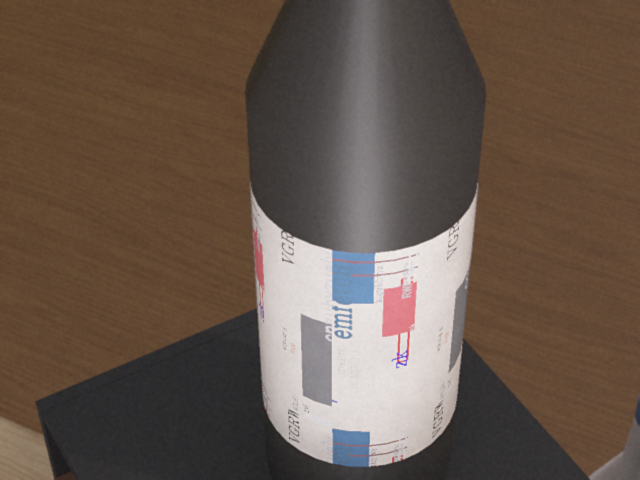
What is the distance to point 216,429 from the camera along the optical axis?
0.553m

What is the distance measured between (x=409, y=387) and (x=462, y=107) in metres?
0.114

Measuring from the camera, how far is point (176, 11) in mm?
2768

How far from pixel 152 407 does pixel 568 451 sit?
4.767ft

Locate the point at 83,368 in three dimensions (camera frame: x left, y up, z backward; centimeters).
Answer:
(36.8, -20.0, -205.1)

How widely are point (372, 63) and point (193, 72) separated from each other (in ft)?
7.436

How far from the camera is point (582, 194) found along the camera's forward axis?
2.338 m

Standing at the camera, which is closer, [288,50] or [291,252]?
[288,50]

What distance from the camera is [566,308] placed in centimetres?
213.6

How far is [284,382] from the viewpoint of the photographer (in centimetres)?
47.5

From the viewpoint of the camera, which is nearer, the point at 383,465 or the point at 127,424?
the point at 383,465

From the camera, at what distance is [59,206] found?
7.631 ft

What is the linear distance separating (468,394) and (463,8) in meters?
2.283

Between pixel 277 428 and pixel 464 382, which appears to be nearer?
pixel 277 428

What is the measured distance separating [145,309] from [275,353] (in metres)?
1.695

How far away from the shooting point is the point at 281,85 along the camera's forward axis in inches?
15.47

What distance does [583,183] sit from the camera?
2.359m

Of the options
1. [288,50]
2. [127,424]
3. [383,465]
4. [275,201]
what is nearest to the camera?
[288,50]

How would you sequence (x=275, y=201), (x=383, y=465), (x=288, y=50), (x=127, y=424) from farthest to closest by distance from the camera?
(x=127, y=424) → (x=383, y=465) → (x=275, y=201) → (x=288, y=50)

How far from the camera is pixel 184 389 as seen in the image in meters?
0.569

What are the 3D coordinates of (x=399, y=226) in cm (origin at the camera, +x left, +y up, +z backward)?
(-2.5, 0.4, -40.7)

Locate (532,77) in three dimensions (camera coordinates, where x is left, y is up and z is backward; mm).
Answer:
(-418, 319, -2590)

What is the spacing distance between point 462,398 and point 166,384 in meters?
0.128
